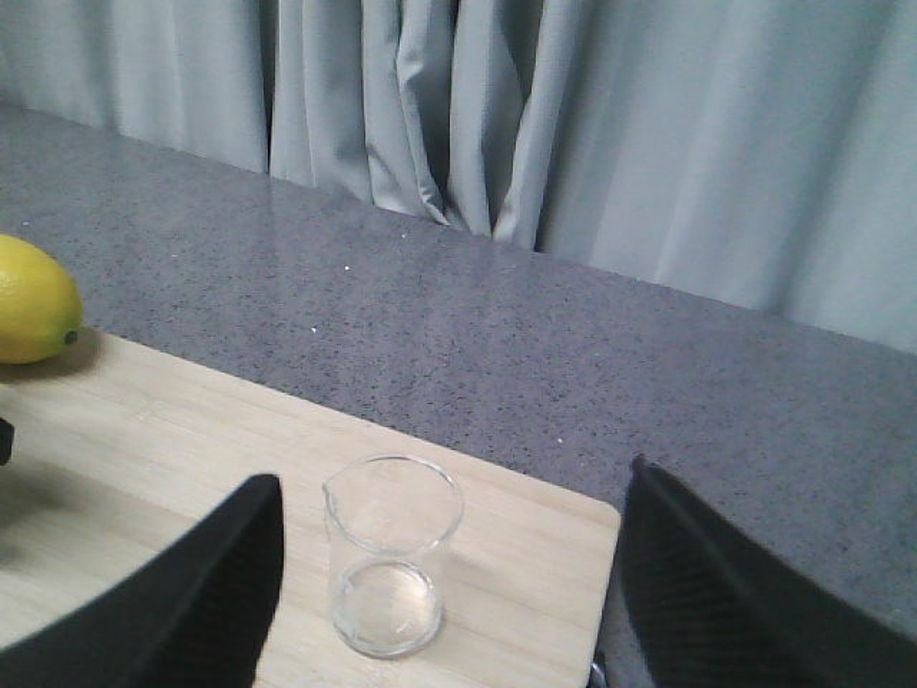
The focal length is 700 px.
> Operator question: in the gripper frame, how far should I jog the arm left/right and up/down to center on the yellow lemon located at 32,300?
It's 0.214 metres left and 0.040 metres down.
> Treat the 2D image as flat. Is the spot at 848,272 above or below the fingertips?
The spot at 848,272 appears above the fingertips in the 2D image.
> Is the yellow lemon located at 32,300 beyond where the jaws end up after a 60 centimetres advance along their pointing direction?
no
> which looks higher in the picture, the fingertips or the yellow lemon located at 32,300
In the picture, the yellow lemon located at 32,300 appears higher than the fingertips.
